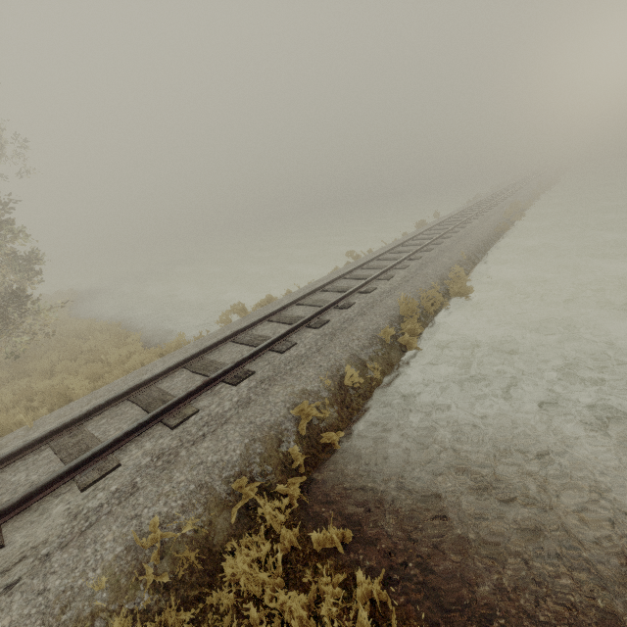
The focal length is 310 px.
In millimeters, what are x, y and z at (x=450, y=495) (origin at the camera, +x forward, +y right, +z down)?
(4254, 1854, 2466)

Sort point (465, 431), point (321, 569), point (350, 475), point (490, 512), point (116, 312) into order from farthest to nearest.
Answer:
point (116, 312) → point (465, 431) → point (350, 475) → point (490, 512) → point (321, 569)

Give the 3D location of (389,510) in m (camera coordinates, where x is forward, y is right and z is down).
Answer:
(4.18, 1.01, 2.63)

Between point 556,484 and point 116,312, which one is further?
point 116,312

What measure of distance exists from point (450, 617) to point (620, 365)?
241 inches

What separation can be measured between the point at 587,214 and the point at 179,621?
95.8 ft

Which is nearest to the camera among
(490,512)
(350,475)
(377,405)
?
(490,512)

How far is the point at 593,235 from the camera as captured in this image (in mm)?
16500

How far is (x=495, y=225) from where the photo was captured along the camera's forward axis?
60.4ft

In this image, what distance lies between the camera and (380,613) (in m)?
3.17

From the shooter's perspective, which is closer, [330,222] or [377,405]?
[377,405]

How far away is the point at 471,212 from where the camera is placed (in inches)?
928

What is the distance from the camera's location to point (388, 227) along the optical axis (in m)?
33.3

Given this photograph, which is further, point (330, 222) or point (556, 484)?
point (330, 222)

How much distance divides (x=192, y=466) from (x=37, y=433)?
3835mm

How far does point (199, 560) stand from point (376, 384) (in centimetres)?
429

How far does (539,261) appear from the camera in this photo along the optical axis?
560 inches

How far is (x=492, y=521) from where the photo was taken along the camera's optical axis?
12.6ft

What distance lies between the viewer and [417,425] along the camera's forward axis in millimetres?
5594

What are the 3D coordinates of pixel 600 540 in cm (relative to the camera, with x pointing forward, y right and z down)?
(347, 318, 251)

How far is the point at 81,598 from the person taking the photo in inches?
132

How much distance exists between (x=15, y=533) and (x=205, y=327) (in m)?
8.89
